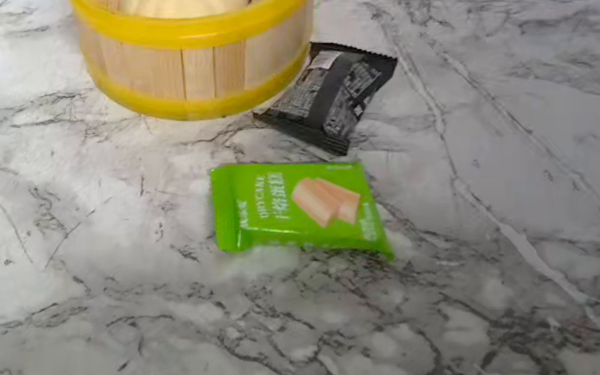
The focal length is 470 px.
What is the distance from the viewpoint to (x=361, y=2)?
353 millimetres

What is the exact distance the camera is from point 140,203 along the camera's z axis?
23.8 centimetres

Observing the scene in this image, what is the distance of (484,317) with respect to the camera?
23.4 centimetres

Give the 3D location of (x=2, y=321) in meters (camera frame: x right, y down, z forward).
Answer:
(-0.134, 0.058, 0.195)

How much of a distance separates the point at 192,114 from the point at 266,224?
86 mm

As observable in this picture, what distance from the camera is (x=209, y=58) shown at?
24.4cm

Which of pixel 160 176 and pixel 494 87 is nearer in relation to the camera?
pixel 160 176

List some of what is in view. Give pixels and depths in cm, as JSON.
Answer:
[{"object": "green snack packet", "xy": [298, 211], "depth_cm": 23.2}, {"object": "yellow round basket", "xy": [193, 70], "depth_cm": 24.8}, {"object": "black packet", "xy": [330, 97], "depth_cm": 26.6}]

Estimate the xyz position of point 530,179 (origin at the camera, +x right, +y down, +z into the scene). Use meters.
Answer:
(0.111, -0.006, 0.280)

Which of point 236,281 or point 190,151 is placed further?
point 190,151

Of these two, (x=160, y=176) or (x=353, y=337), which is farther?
(x=160, y=176)

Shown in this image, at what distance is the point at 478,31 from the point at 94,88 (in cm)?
25.5

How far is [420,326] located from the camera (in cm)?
22.7

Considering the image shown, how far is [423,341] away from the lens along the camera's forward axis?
0.223 metres

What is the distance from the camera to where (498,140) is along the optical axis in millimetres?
293

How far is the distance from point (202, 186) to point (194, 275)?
0.047 meters

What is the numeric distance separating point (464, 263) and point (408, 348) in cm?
4.9

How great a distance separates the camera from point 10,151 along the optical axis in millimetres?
244
